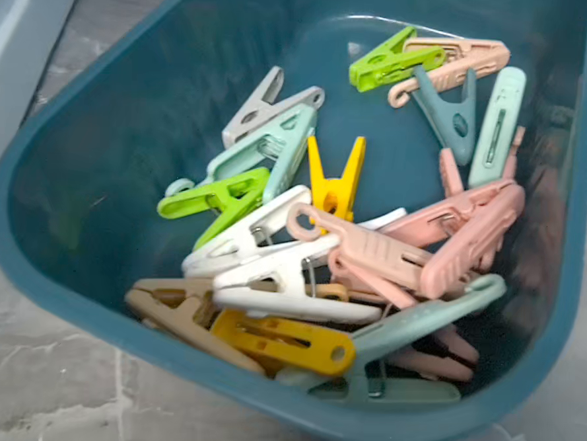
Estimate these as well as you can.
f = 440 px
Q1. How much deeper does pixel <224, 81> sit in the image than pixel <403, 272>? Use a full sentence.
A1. The front-to-back separation from pixel <403, 272> back to pixel <224, 81> is 83 millimetres.

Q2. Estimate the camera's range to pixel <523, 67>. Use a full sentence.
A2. The distance between the camera and pixel <523, 67> comes out to 220 millimetres.

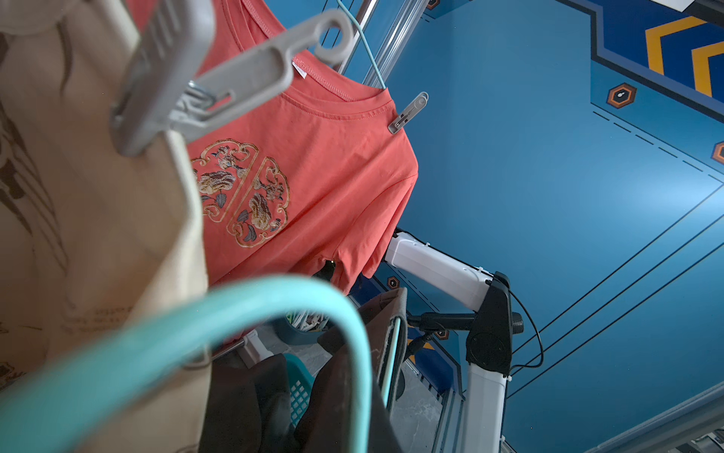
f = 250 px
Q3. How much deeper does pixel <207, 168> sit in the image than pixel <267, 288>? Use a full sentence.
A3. The front-to-back separation from pixel <267, 288> back to pixel <207, 168> is 263 millimetres.

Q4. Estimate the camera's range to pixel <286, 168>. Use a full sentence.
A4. The distance between the camera and pixel <286, 168> comes out to 340 millimetres.

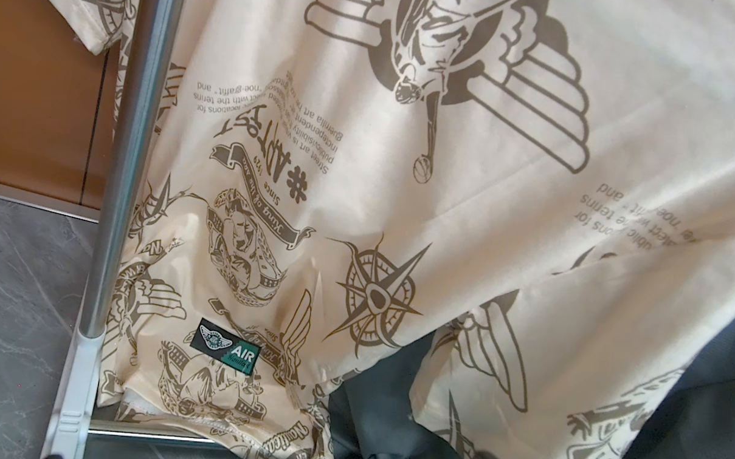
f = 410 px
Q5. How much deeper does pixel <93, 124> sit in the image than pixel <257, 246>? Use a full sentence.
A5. The front-to-back separation from pixel <257, 246> back to pixel <93, 124> is 84 millimetres.

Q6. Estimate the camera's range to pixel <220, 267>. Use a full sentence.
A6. The distance between the camera and pixel <220, 267> comes out to 400 millimetres.

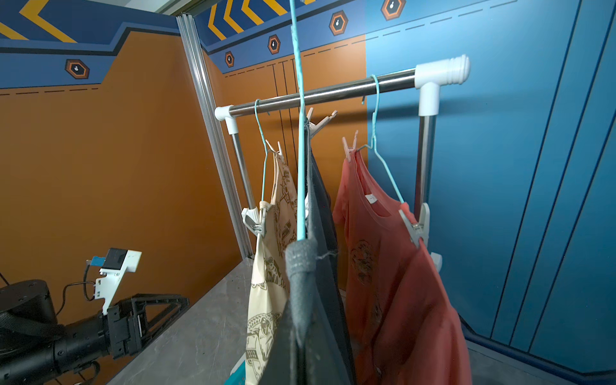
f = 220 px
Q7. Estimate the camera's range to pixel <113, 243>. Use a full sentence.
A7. The distance between the camera and pixel <113, 243> comes out to 653 millimetres.

